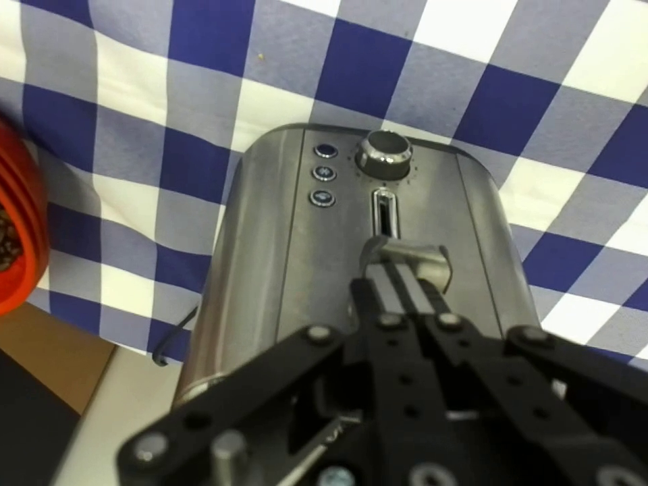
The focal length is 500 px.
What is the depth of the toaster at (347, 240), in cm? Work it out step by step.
True span ≈ 14.9 cm
Edges: (210, 269), (501, 208)
Span in the image = sqrt((501 - 210)^2 + (269 - 208)^2) = 297 px
Depth = focal length * true span / span in the image = 500 * 14.9 / 297 = 25.1 cm
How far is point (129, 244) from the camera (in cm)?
35.9
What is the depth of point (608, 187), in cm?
29.8
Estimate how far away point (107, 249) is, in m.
0.363
